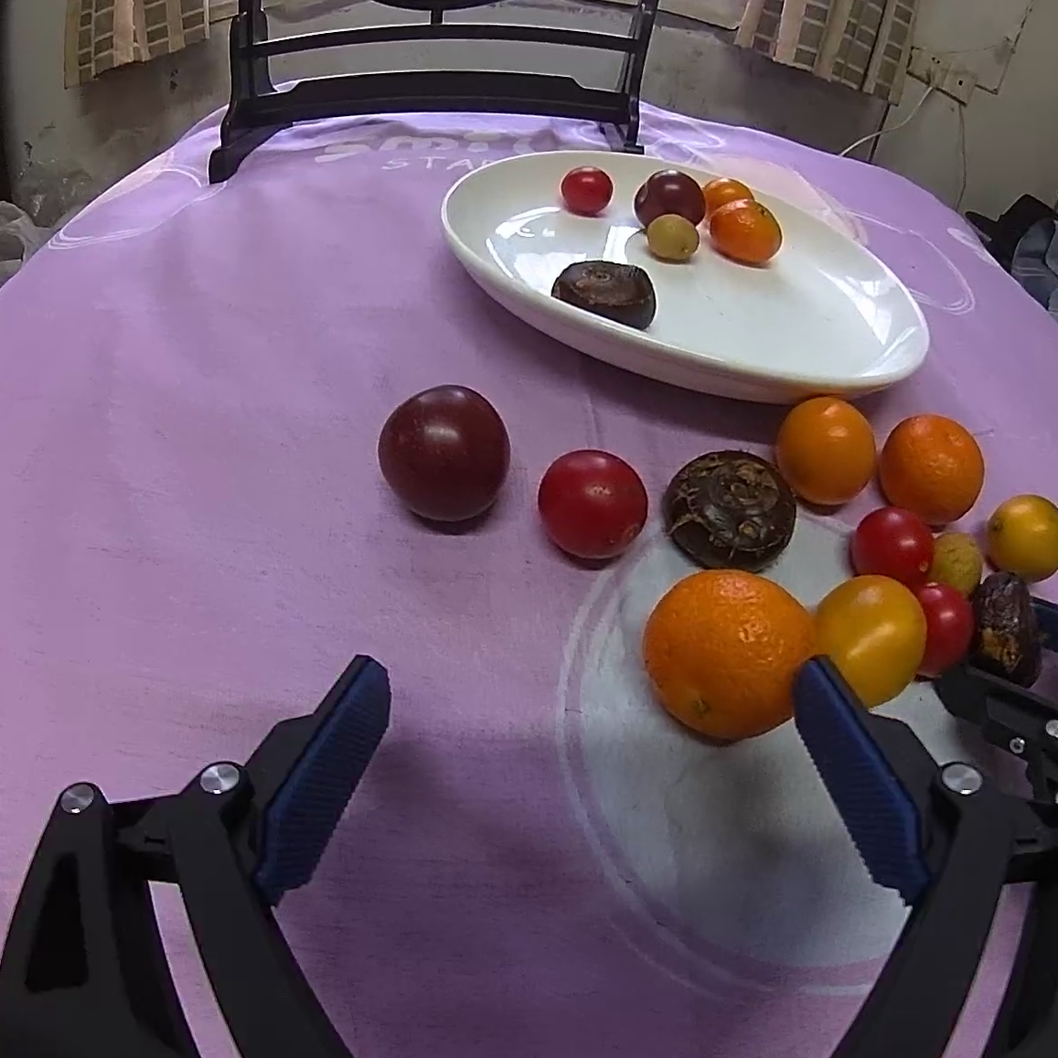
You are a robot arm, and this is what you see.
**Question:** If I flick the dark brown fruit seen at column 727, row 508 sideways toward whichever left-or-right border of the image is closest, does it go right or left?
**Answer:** right

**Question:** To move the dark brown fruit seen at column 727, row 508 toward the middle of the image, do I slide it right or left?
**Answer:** left

